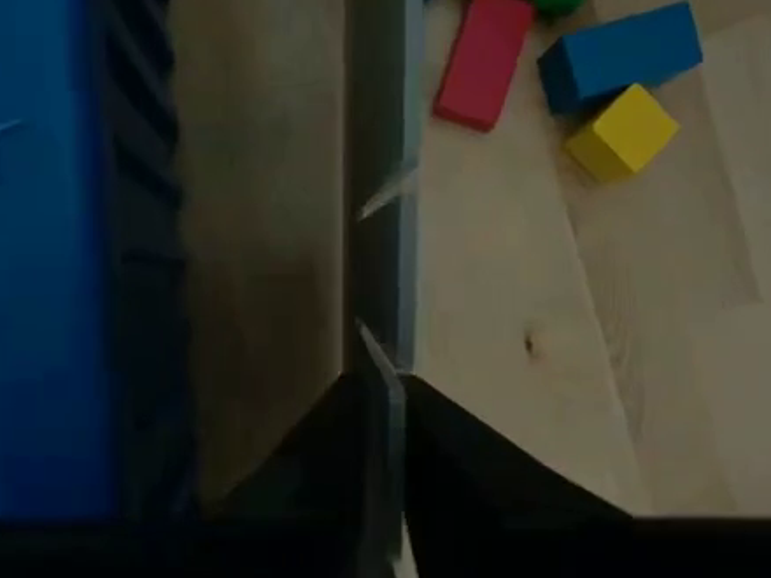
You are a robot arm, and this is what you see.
If I'm looking through this camera, how far away is the blue block at (642, 48) in cm? No need to be exact.
=> Approximately 26 cm.
How much is the width of the blue block at (642, 48) in cm? No need to be exact.
=> Approximately 3 cm.
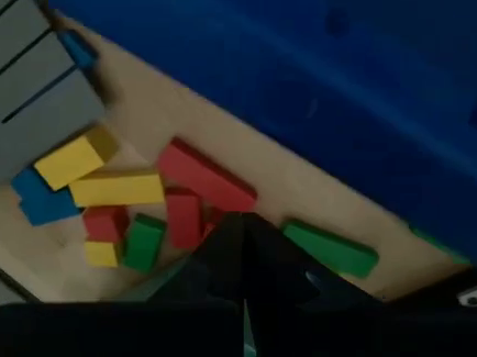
If I'm looking through this camera, how far away is the red block at (186, 166) in cm? No need to be exact.
=> Approximately 30 cm.
How much is the width of the yellow block at (86, 153) in cm? No need to be exact.
=> Approximately 3 cm.
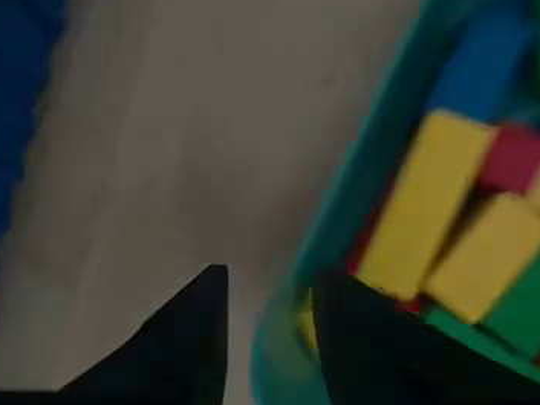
If I'm looking through this camera, how far away is the blue block at (484, 66) in cm? No need to be exact.
=> Approximately 24 cm.
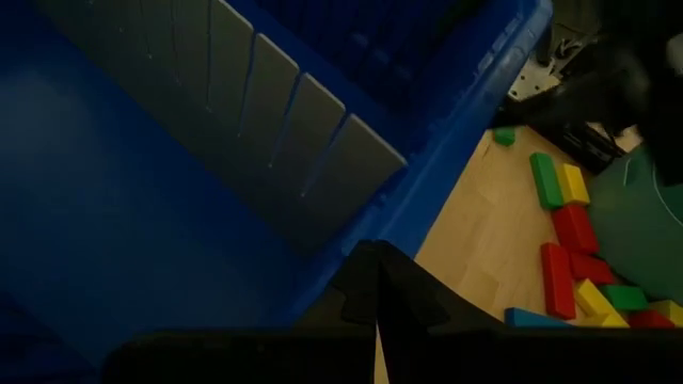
If I'm looking through this camera, how far away is the yellow block at (570, 177) in cm? No need to be exact.
=> Approximately 49 cm.
